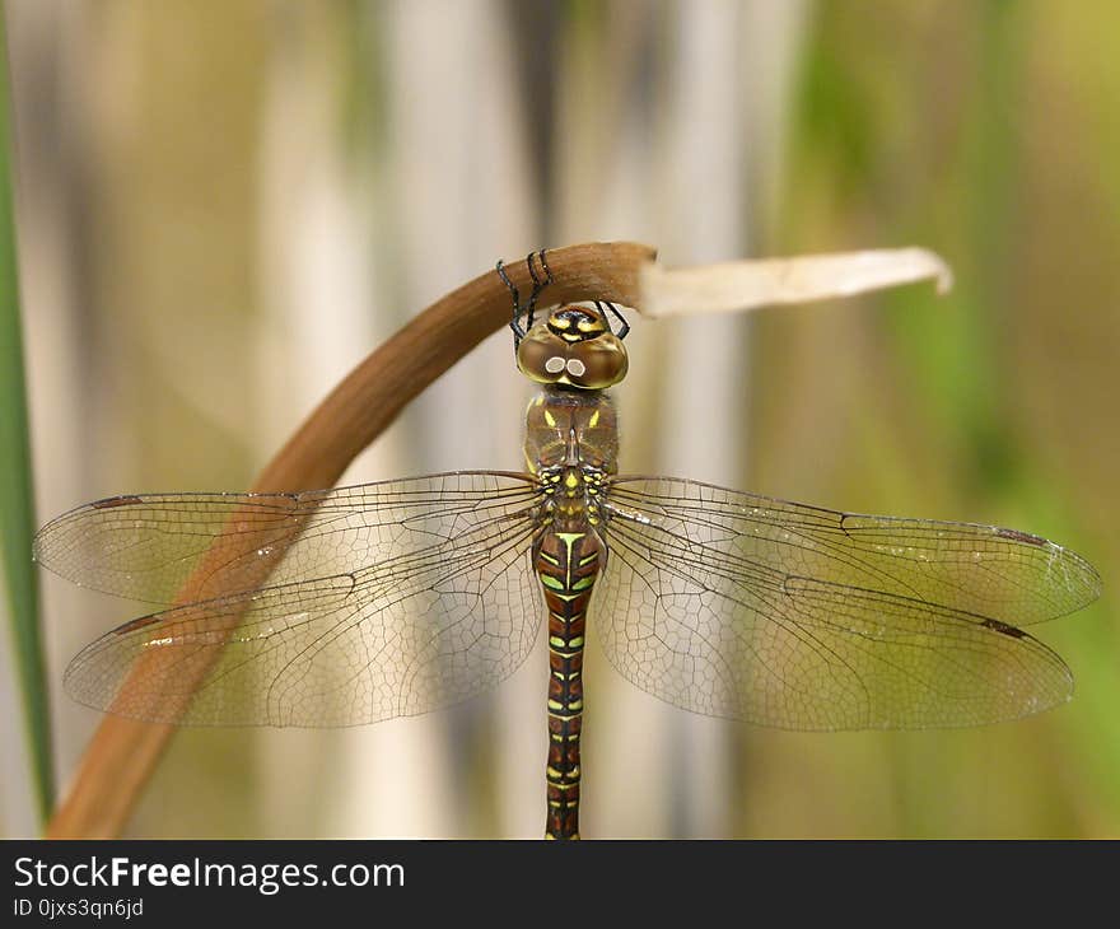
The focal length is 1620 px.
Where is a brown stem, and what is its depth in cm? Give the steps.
Pixel: (327, 461)
Edge pixels: (47, 832), (617, 242)
Size in the image = √((617 − 47)² + (832 − 242)²) = 820 px
Actual size ≈ 5.6 cm
Depth = focal length × actual size / size in the image = 1620 × 5.6 / 820 = 11.1 cm
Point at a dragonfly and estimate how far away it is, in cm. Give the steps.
Pixel: (561, 563)
Edge pixels: (42, 563), (1096, 593)
Size in the image = √((1096 − 42)² + (593 − 563)²) = 1054 px
Actual size ≈ 9.1 cm
Depth = focal length × actual size / size in the image = 1620 × 9.1 / 1054 = 14.0 cm
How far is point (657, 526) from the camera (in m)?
0.147
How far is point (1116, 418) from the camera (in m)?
0.197
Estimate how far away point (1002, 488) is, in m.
0.154
